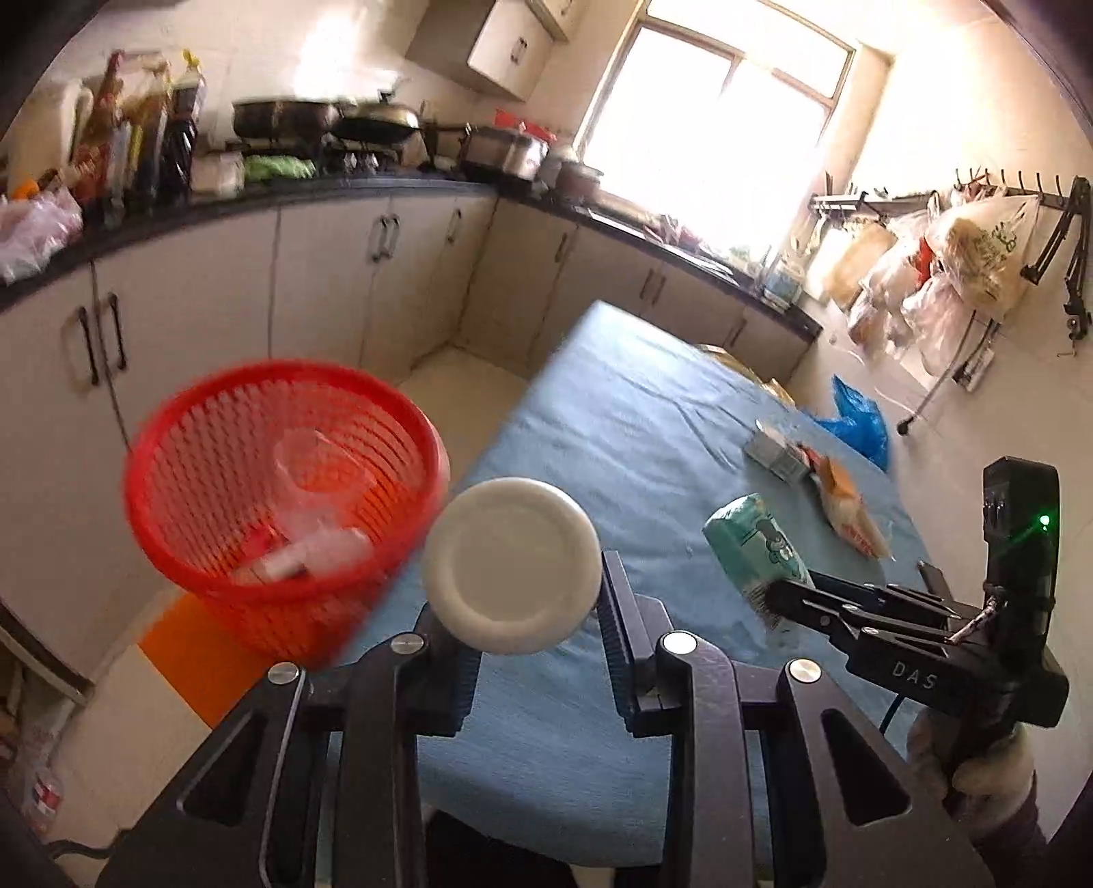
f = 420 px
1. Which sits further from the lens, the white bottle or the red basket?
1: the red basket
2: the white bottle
1
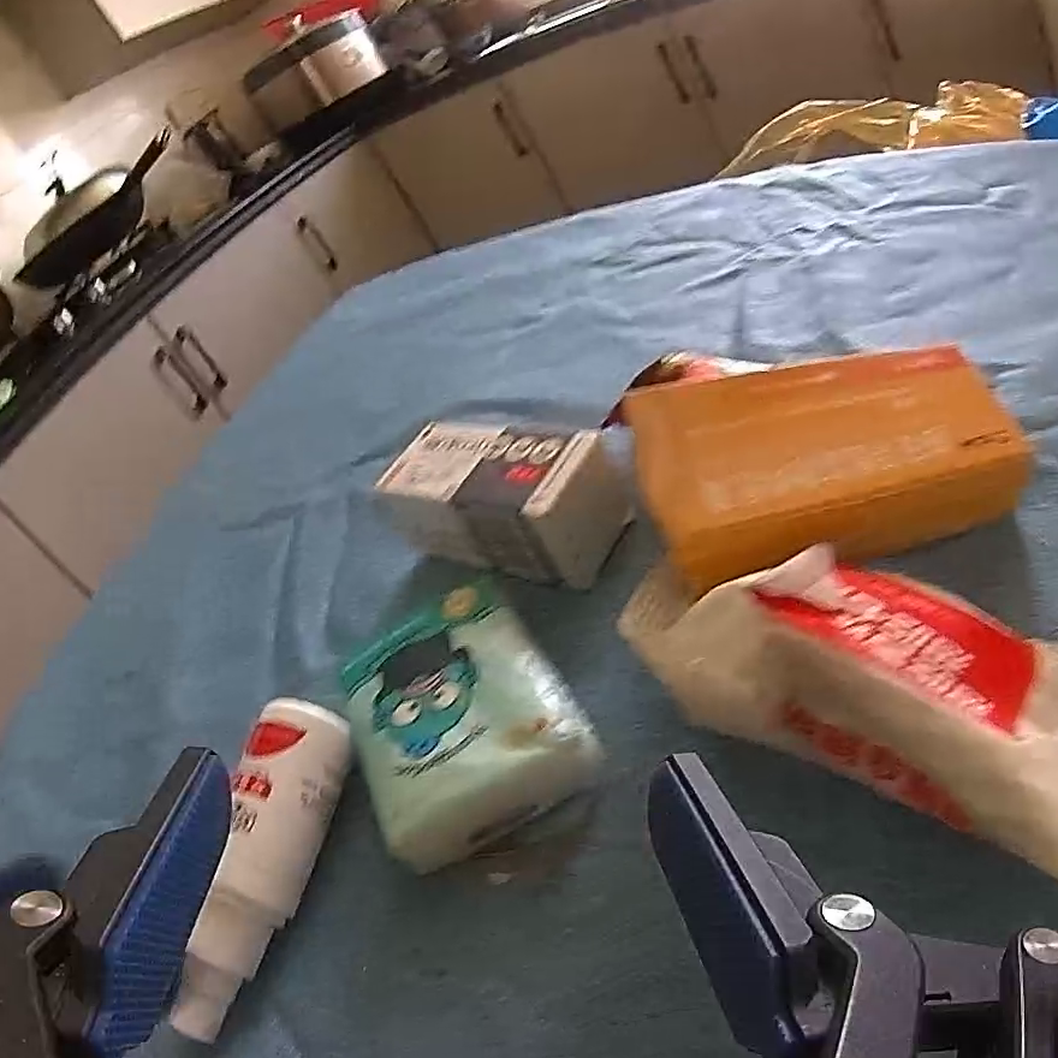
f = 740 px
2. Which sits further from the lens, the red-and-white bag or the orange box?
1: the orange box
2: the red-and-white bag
1
